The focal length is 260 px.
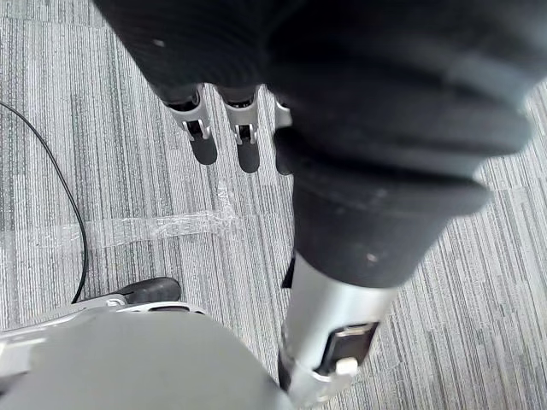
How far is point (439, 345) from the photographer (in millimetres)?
816

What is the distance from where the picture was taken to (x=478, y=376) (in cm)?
86.6

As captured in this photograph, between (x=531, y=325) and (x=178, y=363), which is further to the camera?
(x=531, y=325)

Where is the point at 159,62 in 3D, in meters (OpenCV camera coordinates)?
(-0.028, -0.035, 0.060)

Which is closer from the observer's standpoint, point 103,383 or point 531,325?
point 103,383

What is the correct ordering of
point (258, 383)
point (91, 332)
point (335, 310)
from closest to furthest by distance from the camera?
1. point (335, 310)
2. point (258, 383)
3. point (91, 332)

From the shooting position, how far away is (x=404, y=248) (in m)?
0.054

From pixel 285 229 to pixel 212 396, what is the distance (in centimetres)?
57.8

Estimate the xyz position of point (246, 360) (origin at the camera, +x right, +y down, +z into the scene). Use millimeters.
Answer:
(-14, 61, 107)

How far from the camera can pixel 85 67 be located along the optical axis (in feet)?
1.836

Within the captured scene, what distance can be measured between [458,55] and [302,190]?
33mm

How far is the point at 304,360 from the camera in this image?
0.270 ft

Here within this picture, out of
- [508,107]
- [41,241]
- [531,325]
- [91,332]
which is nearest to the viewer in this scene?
[508,107]

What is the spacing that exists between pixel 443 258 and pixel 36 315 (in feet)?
3.583

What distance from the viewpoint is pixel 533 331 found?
105.7 centimetres

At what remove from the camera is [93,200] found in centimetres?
52.6

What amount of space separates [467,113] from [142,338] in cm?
22.0

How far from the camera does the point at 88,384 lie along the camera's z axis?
122mm

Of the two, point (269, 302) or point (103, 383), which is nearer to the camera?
point (103, 383)

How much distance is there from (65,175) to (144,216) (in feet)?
0.542

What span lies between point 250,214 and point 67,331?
50.3 cm

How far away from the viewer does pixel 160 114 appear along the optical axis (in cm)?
60.1

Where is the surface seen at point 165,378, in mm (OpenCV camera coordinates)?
(-66, 95, 149)
